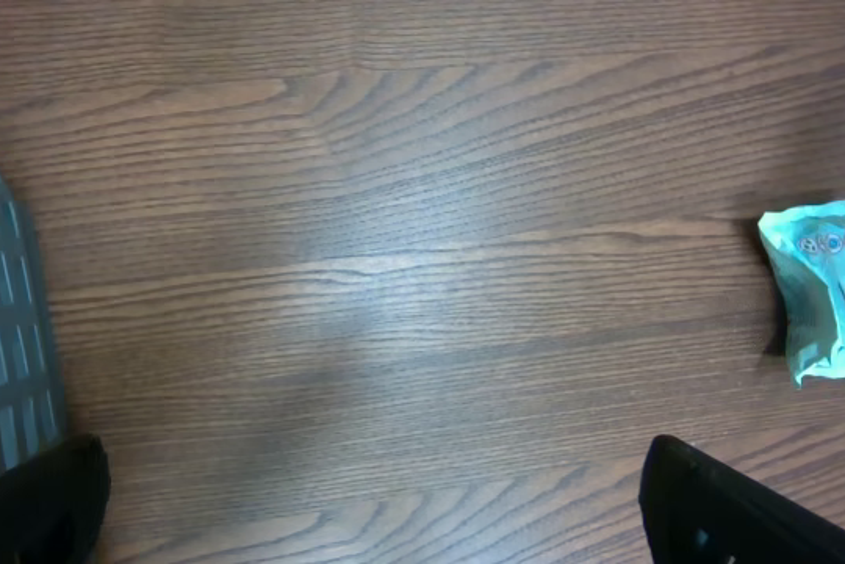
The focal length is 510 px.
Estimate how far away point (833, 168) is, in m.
0.380
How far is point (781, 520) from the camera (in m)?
0.063
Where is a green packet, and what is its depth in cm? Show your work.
Position in the image: (811, 234)
Opposite edges: (805, 205), (839, 376)
Span in the image = sqrt((839 - 805)^2 + (376 - 205)^2) = 174 px
Real span: about 12.1 cm
Distance = focal length * real span / span in the image = 510 * 12.1 / 174 = 35.5 cm
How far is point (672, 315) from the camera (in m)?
0.362
